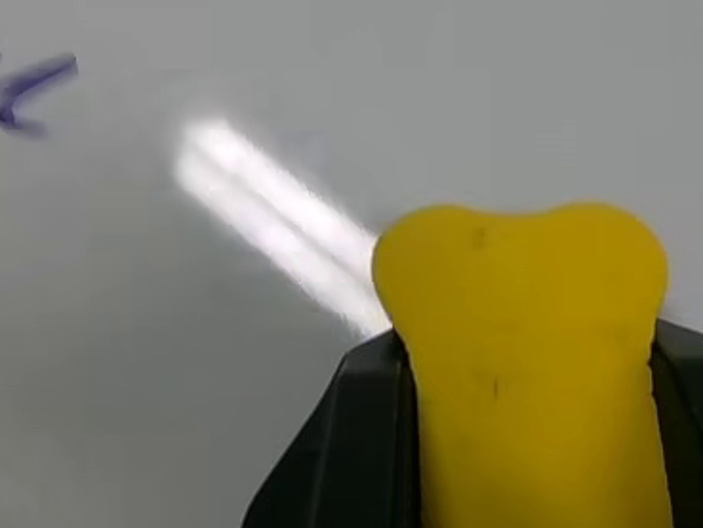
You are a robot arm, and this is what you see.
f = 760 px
The distance from the camera to the yellow eraser near (530, 454) is 8 centimetres.
A straight line from point (582, 237) to the yellow eraser near (530, 454) would be 3 centimetres long.
The distance between the lens and point (602, 229) is 9 centimetres.
In camera coordinates, point (507, 336) has a depth of 8 centimetres.
Looking through the camera, point (582, 237) is about 9 centimetres away.
In camera coordinates, point (642, 355) has a depth of 8 centimetres.
Seen from the camera, point (509, 296) lies at a depth of 9 centimetres.
The camera is separated from point (448, 454) by 8 centimetres.
